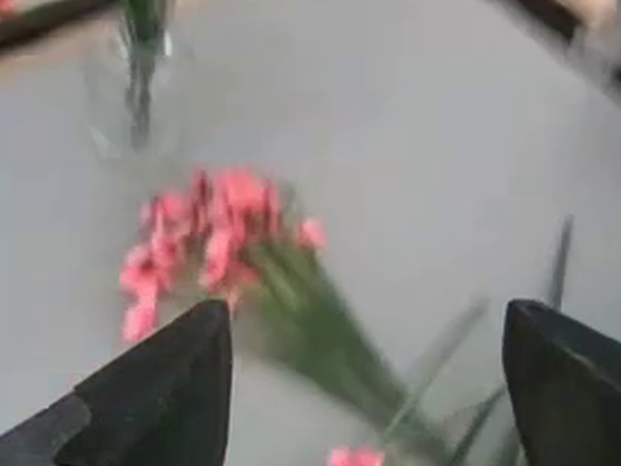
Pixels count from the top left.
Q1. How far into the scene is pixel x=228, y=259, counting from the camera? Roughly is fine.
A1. Approximately 47cm.

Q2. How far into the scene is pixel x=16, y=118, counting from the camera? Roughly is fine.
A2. Approximately 52cm.

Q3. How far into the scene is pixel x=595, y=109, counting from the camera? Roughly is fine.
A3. Approximately 70cm.

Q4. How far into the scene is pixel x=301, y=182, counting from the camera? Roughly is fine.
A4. Approximately 55cm.

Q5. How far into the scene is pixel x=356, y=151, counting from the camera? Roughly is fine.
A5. Approximately 58cm.

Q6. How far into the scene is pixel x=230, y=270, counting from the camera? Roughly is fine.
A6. Approximately 47cm.

